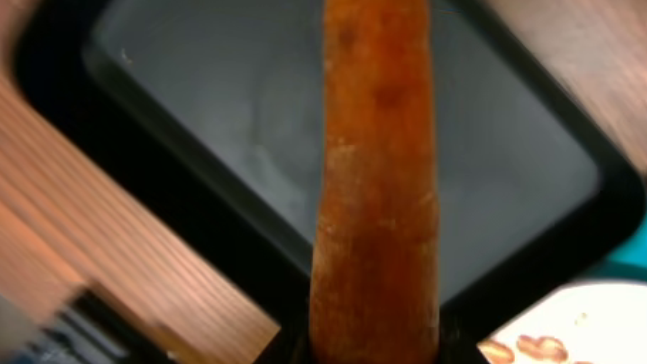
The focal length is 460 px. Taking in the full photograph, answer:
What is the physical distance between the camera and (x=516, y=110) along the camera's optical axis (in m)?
0.221

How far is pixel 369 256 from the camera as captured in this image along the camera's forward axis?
7.9cm

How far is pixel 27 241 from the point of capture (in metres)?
0.331

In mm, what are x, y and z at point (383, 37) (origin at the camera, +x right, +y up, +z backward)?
(12, 28, -89)

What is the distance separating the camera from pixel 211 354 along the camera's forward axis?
1.079 ft

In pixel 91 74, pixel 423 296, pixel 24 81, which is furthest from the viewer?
pixel 91 74

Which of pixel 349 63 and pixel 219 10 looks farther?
pixel 219 10

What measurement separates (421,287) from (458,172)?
171mm

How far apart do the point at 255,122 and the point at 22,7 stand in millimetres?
145

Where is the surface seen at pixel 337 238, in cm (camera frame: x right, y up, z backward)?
(0.3, -1.0, -8.2)

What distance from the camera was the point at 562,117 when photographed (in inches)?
8.53

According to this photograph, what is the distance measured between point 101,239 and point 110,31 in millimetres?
134

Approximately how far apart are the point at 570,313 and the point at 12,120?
349 millimetres

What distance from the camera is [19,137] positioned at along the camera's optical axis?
303mm

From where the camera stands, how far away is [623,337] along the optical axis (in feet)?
0.797

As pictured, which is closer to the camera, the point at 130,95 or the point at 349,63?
the point at 349,63

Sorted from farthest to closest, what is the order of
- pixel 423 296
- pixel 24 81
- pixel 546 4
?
pixel 24 81
pixel 546 4
pixel 423 296

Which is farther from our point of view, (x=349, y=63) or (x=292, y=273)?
(x=292, y=273)

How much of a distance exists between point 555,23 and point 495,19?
28 millimetres

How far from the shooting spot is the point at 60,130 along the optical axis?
244 millimetres

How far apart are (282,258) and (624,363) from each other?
208 millimetres

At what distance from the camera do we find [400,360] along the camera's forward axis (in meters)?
0.075

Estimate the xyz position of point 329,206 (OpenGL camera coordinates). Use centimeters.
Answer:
(0.1, -0.5, -8.5)
